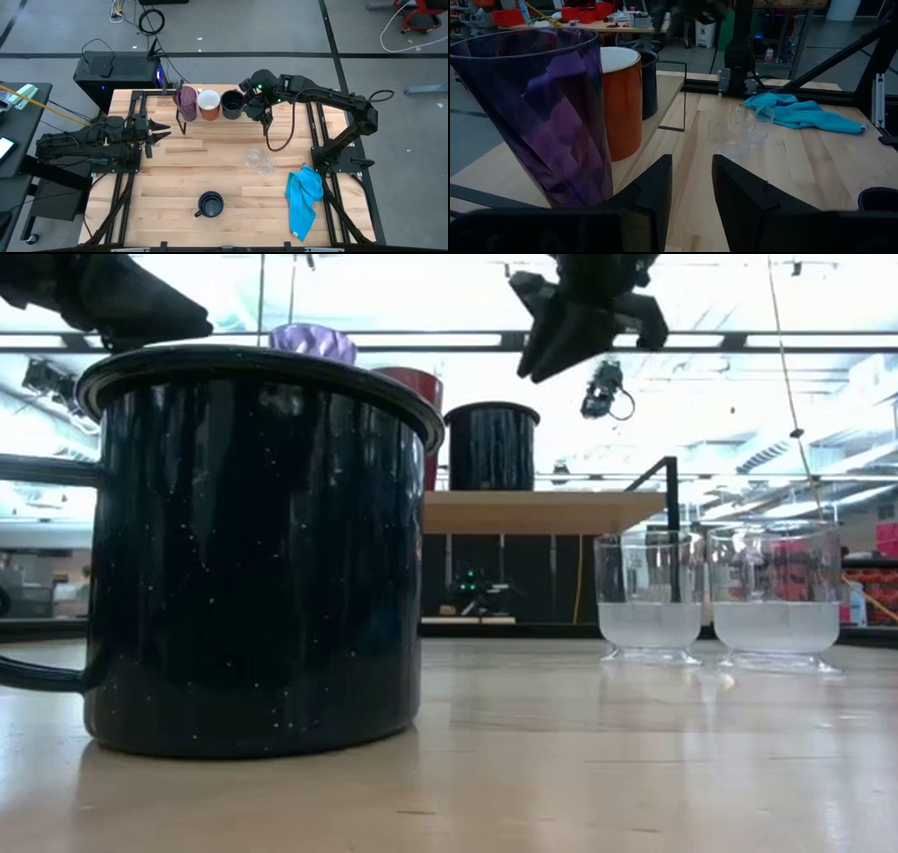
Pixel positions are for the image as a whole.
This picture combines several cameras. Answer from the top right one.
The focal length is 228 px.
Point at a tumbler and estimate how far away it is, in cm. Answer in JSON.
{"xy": [556, 113], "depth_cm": 15.7}
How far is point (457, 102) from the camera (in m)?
2.715
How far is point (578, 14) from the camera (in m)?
2.521
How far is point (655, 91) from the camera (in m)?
0.354
